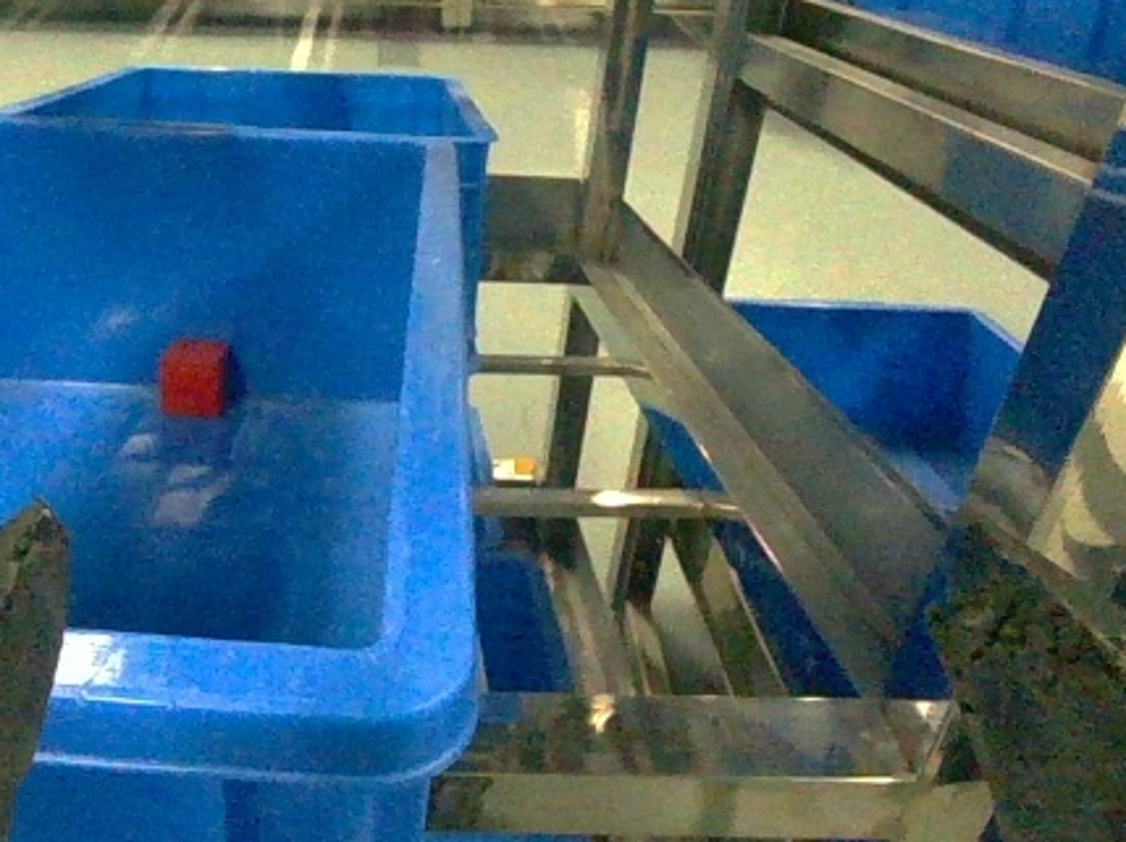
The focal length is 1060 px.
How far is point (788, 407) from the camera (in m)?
0.632
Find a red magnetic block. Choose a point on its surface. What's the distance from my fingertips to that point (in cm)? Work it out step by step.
Where the fingertips would meet: at (508, 553), depth: about 10.1 cm
Red magnetic block: at (192, 365), depth: about 62.8 cm
Forward = object depth - fingertip depth = 62.8 - 10.1 = 52.7 cm
Right of the fingertips: about -14.1 cm
Down from the fingertips: about 0.8 cm
Straight-line distance = sqrt(forward^2 + right^2 + down^2) = sqrt(52.7^2 + (-14.1)^2 + 0.8^2) = 54.6 cm
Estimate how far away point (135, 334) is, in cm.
65.9
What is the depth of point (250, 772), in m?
0.171
